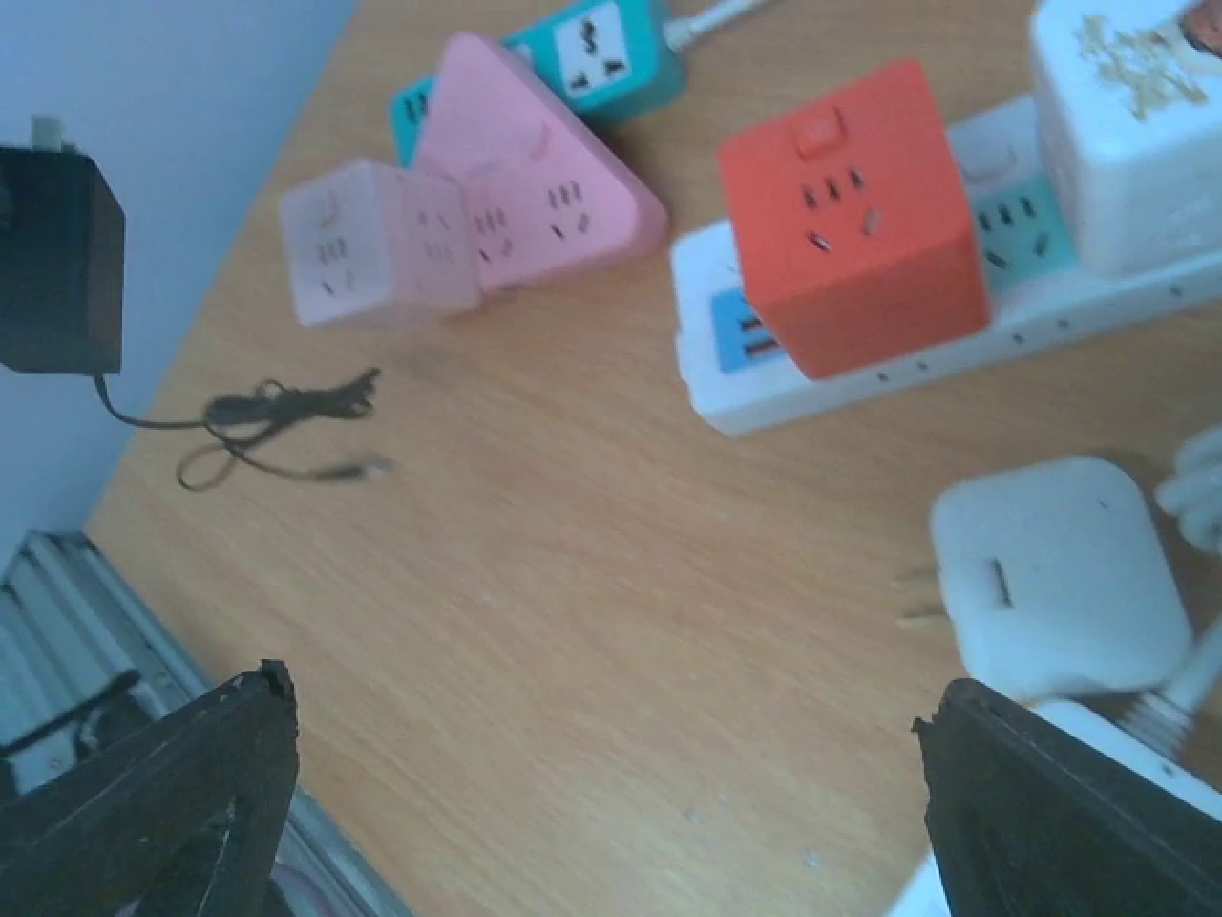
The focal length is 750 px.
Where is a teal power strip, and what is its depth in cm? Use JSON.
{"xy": [600, 52], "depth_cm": 34.7}
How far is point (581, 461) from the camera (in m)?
0.328
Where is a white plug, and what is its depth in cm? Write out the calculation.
Position in the image: (1054, 574)
Edge pixels: (1033, 466), (1085, 695)
Apparent size = sqrt((1085 - 1033)^2 + (695 - 466)^2) = 235 px
Actual size ≈ 6.5 cm
Distance from the camera = focal length * actual size / apparent size = 750 * 6.5 / 235 = 20.7 cm
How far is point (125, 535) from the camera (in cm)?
50.8
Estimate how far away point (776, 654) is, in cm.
26.0
